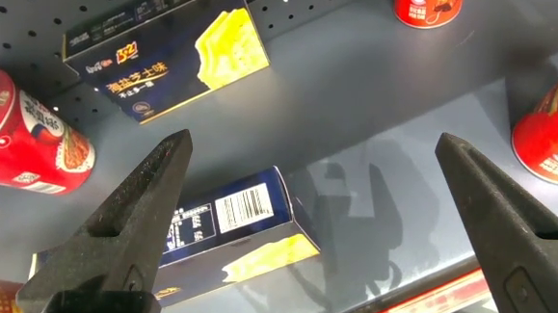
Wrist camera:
1. Would you say the point at (408, 202) or the dark blue box seen at (237, 219) is farther from the camera?
Seen from the camera, of the point at (408, 202) and the dark blue box seen at (237, 219) the further one is the point at (408, 202).
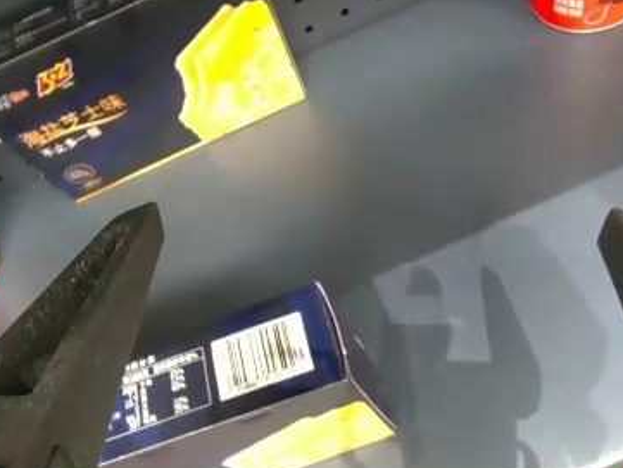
2. Would you say the dark blue box seen at (244, 391) or the point at (316, 18) is farther from the camera?
Seen from the camera, of the dark blue box seen at (244, 391) and the point at (316, 18) the further one is the point at (316, 18).
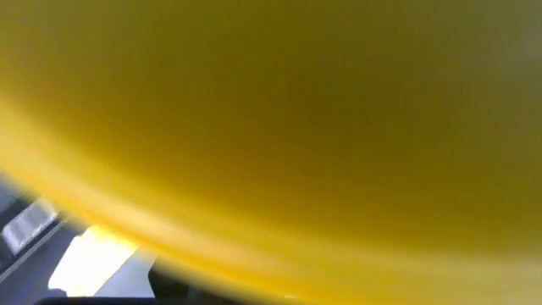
3. Would you say the point at (80, 268) or the point at (21, 242) is farther from the camera?
Seen from the camera, of the point at (80, 268) and the point at (21, 242) the further one is the point at (80, 268).
